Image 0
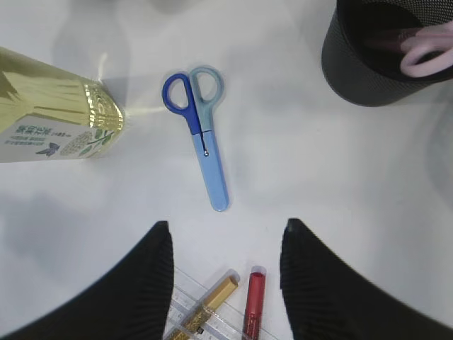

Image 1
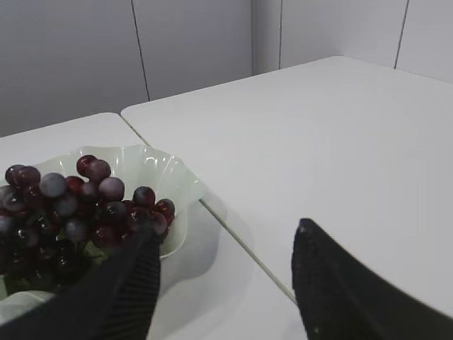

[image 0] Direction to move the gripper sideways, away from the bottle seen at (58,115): right.
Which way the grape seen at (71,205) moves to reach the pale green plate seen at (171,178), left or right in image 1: right.
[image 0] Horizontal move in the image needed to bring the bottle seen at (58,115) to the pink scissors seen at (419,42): right.
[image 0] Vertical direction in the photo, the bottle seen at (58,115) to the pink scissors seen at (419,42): up.
